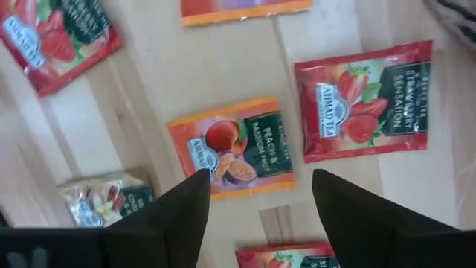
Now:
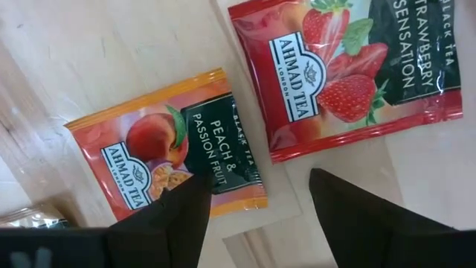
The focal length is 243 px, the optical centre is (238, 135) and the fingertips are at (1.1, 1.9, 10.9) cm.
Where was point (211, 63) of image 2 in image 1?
[270, 91]
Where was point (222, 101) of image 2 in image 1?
[272, 116]
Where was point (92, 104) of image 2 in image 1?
[184, 110]
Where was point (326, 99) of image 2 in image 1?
[345, 127]
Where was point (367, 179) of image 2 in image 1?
[364, 180]
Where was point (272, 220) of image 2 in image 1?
[297, 200]
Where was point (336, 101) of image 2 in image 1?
[352, 129]
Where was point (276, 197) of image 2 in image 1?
[303, 184]
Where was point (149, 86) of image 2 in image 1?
[224, 102]
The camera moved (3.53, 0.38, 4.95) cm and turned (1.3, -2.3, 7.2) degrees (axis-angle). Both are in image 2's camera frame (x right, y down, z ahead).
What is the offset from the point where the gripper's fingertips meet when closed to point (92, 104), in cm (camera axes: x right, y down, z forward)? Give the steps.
In image 1: (184, 110)
Lens distortion: small
With the camera's turn undone = (184, 110) rotated by (-1.3, 2.3, -7.2) degrees = (192, 122)
Disparity in x = 192 − 92 = 100 px
Pixels from centre = 192 − 238 = -46 px
Depth = (focal length × move right − pixels from centre × move ahead) ÷ disparity = (243 × 3.53 − (-46) × 4.95) ÷ 100 = (857.79 − (-227.7)) ÷ 100 = 1085.49 ÷ 100 = 10.9 cm
Right of the camera = (x − centre x) × depth ÷ focal length = (92 − 238) × 10.9 ÷ 243 = -6.5 cm
Down from the camera = (y − centre y) × depth ÷ focal length = (104 − 135) × 10.9 ÷ 243 = -1.4 cm
Offset = (right, down, depth) − fingertips = (-6.5, -1.4, 10.9) − (1.1, 1.9, 10.9) = (-7.6, -3.3, 0.0) cm
Between the fingers? no
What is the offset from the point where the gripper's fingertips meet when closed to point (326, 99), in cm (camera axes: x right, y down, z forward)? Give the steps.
In image 1: (345, 127)
Lens distortion: small
With the camera's turn undone = (345, 127) rotated by (-1.3, 2.3, -7.2) degrees = (355, 118)
Disparity in x = 355 − 326 = 29 px
Pixels from centre = 355 − 238 = 117 px
Depth = (focal length × move right − pixels from centre × move ahead) ÷ disparity = (243 × 3.53 − 117 × 4.95) ÷ 29 = (857.79 − 579.15) ÷ 29 = 278.64 ÷ 29 = 9.6 cm
Right of the camera = (x − centre x) × depth ÷ focal length = (326 − 238) × 9.6 ÷ 243 = 3.5 cm
Down from the camera = (y − centre y) × depth ÷ focal length = (99 − 135) × 9.6 ÷ 243 = -1.4 cm
Offset = (right, down, depth) − fingertips = (3.5, -1.4, 9.6) − (1.1, 1.9, 10.9) = (2.4, -3.3, -1.3) cm
Between the fingers? no
